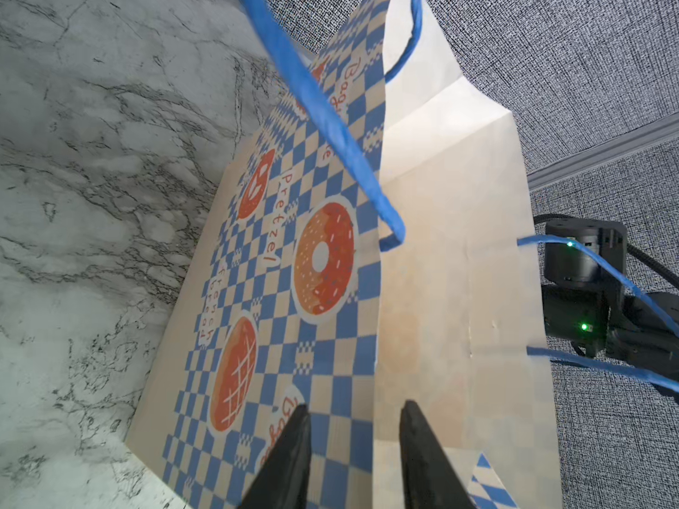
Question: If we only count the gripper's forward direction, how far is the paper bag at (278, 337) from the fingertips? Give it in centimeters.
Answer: 4.2 cm.

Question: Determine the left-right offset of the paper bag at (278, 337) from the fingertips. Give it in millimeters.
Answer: Left by 32 mm.

